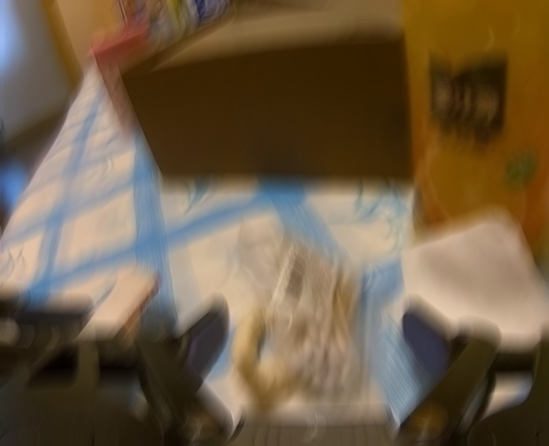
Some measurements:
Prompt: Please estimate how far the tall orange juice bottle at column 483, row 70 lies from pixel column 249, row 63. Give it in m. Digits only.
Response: 0.162

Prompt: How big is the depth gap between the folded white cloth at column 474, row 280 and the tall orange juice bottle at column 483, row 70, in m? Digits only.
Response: 0.048

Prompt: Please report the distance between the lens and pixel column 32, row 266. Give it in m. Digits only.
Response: 0.306

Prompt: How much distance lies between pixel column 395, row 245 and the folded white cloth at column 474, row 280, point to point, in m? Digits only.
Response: 0.070

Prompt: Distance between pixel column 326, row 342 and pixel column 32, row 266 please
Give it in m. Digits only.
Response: 0.291

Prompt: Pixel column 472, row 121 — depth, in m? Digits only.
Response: 0.140

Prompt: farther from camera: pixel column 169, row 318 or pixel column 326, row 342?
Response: pixel column 169, row 318

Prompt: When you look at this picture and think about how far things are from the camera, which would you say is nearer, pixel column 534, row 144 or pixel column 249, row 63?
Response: pixel column 534, row 144

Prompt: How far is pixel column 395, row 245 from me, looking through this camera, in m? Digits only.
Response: 0.236

